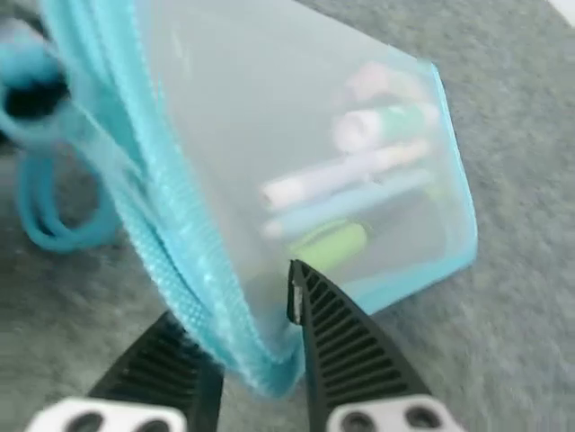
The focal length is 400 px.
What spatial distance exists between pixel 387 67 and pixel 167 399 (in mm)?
229

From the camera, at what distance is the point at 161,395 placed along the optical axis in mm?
79

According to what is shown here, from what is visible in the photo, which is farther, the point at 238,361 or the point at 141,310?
the point at 141,310

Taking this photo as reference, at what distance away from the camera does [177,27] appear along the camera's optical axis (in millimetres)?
212

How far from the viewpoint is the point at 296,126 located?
218 millimetres

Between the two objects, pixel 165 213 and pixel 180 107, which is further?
pixel 180 107

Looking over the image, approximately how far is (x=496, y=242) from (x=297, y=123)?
144 millimetres

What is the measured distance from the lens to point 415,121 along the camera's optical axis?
0.241m

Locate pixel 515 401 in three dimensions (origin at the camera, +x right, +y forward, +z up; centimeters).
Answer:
(12.3, 22.8, -10.4)

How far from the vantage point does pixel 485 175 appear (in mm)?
263

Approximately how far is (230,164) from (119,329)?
9.1cm

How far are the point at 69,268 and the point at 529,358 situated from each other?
251mm

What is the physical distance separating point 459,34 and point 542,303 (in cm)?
18.9

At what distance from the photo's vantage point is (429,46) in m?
0.276

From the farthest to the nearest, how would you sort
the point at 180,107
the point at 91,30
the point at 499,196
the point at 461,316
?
the point at 499,196
the point at 461,316
the point at 180,107
the point at 91,30

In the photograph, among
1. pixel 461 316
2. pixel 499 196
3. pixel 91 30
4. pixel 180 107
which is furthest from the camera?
pixel 499 196

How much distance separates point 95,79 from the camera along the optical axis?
0.087m

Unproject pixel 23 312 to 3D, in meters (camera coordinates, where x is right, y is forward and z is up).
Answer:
(-0.114, 0.170, -0.040)

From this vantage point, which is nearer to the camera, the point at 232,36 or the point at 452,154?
the point at 232,36

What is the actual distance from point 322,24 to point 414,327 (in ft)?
0.608

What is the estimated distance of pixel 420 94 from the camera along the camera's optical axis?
252mm

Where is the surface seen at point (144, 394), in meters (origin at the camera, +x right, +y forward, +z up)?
(-0.029, 0.078, -0.034)

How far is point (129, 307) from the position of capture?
182mm
